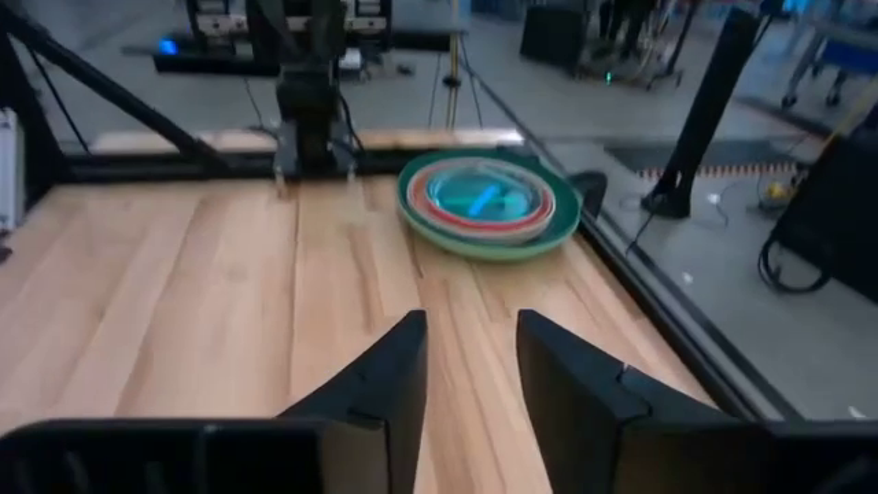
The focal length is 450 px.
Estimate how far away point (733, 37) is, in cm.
177.3
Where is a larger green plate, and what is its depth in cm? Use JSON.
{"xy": [473, 249], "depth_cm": 52.4}
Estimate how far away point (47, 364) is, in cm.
38.4
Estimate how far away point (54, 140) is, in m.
0.580
